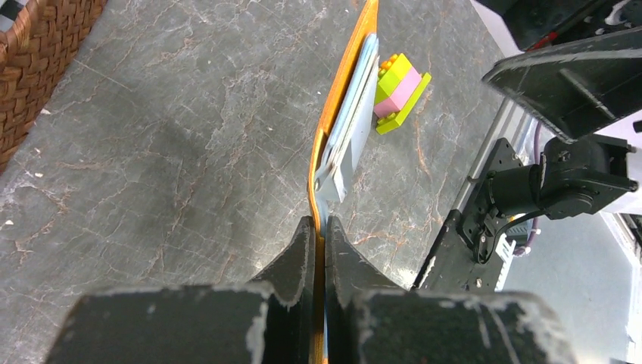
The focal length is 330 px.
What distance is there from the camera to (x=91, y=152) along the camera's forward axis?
22.0cm

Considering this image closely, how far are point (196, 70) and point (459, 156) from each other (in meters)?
0.346

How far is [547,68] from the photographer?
0.156 metres

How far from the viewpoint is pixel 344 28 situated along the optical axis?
0.374m

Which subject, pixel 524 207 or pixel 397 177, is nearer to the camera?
pixel 397 177

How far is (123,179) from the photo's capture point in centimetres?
22.7

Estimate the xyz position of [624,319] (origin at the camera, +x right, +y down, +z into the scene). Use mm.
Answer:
(586, 268, 637)

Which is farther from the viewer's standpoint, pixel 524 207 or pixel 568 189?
pixel 524 207

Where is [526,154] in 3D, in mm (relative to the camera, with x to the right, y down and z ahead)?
(334, -48, 541)

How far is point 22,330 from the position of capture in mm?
186

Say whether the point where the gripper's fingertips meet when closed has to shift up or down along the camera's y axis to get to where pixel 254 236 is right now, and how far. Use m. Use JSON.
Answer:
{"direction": "down", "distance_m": 0.026}

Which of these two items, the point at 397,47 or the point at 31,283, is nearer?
the point at 31,283

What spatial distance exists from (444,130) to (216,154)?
0.305 m

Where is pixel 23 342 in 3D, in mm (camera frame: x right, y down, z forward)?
(-173, 91, 186)

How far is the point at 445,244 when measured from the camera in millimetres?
394

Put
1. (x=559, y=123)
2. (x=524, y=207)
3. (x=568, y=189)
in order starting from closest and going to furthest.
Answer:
(x=559, y=123) → (x=568, y=189) → (x=524, y=207)

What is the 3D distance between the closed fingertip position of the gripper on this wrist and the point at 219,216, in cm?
13.7

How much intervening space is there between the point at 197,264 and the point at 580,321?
0.623 meters

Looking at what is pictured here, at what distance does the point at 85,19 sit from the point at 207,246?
0.175 meters

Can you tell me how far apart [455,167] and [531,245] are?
19.2 cm

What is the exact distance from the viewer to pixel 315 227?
0.410 ft

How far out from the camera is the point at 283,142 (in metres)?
0.302

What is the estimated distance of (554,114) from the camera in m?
0.188

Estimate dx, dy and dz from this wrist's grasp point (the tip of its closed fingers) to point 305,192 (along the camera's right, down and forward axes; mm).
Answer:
(-17, -10, 156)

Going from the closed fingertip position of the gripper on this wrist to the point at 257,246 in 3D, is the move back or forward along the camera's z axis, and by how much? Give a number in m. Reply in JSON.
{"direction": "forward", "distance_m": 0.121}

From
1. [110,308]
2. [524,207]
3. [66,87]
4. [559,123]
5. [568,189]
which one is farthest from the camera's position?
[524,207]

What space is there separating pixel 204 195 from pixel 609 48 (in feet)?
0.848
